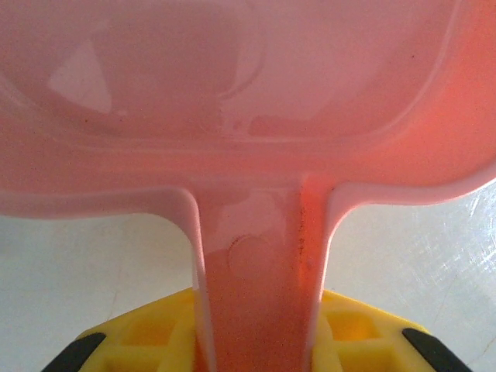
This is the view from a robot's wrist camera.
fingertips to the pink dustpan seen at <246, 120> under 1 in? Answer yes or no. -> no
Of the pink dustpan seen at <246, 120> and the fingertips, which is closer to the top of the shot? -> the pink dustpan seen at <246, 120>
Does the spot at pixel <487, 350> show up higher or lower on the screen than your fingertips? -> lower
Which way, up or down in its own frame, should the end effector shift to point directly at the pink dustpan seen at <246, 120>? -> up
